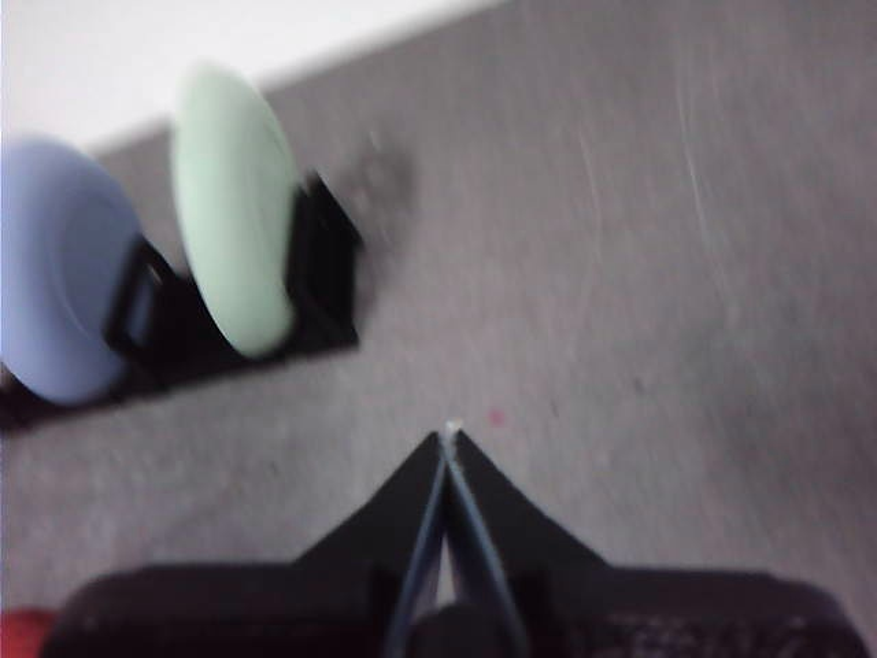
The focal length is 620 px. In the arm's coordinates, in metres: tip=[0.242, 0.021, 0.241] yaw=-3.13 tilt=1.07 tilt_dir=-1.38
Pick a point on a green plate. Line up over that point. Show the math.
Green plate: at (233, 158)
Spot straight below the gripper: (589, 656)
Gap right in the image ≈ -0.146 m
Gap up in the image ≈ 0.231 m
Image right, in the arm's axes = (cos(yaw), sin(yaw)) = (cos(-3.13), sin(-3.13)) = (-1.000, -0.012)
Image up, in the arm's axes = (-sin(yaw), cos(yaw)) = (0.012, -1.000)
Move = gap right * image right + gap up * image up = -0.146 * (-1.000, -0.012) + 0.231 * (0.012, -1.000) = (0.149, -0.229) m
Goal = tip + move = (0.242, 0.021) + (0.149, -0.229) = (0.391, -0.208) m
Length of the move = sqrt(0.149^2 + (-0.229)^2) = 0.273 m
Lined up already (within 0.02 m)? 0.273 >= 0.02, so no
